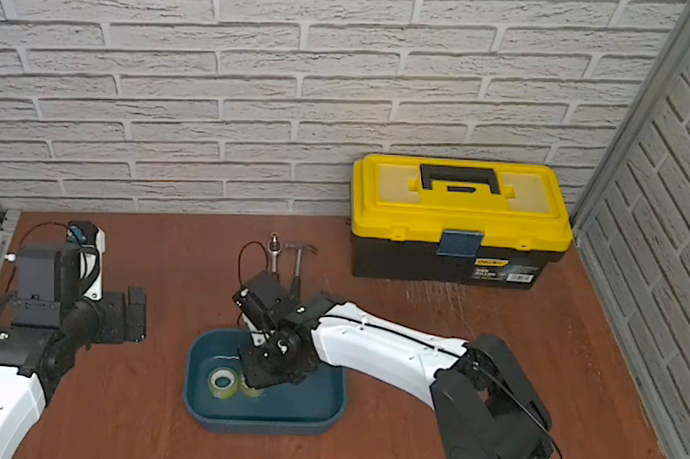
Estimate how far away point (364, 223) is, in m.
1.017
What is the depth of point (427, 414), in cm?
96.7
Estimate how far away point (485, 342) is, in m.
0.595
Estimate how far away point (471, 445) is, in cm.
55.8
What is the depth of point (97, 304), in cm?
72.7
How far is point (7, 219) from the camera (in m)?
1.263
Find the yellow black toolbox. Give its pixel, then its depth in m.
(492, 222), 1.006 m
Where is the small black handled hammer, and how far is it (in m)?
(301, 247), 1.175 m
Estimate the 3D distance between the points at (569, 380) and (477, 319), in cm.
17.3
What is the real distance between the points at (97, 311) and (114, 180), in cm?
54.8
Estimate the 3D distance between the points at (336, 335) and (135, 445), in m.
0.412
